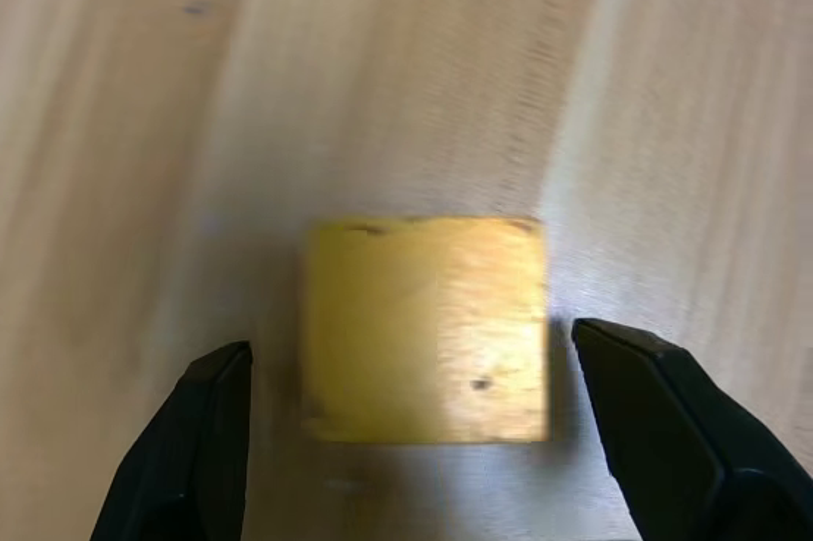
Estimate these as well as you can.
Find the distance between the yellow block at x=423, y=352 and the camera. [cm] 10.2
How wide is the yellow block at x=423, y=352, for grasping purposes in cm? 4.2
